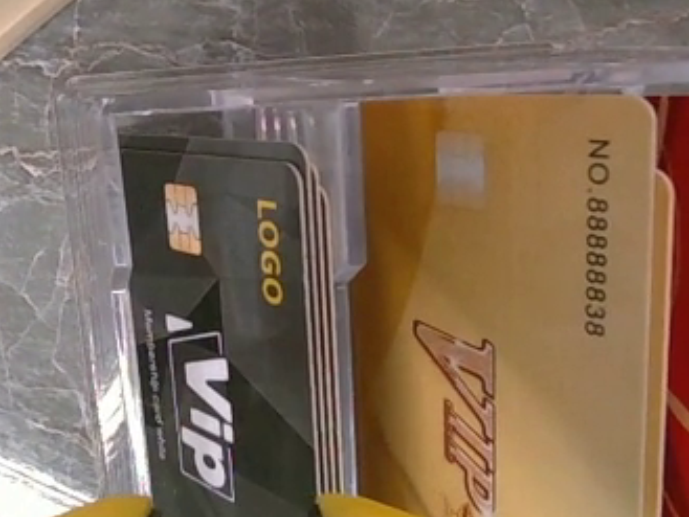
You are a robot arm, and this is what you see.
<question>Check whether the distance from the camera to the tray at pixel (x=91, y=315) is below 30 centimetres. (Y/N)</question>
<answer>Y</answer>
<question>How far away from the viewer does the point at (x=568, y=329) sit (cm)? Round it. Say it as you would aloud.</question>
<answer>Eleven centimetres</answer>
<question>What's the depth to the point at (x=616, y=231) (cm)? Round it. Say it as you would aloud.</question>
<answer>Ten centimetres</answer>
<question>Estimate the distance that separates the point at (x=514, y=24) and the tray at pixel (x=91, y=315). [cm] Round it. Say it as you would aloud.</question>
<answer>Ten centimetres</answer>
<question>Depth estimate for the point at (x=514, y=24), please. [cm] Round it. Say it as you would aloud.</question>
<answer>Fifteen centimetres</answer>
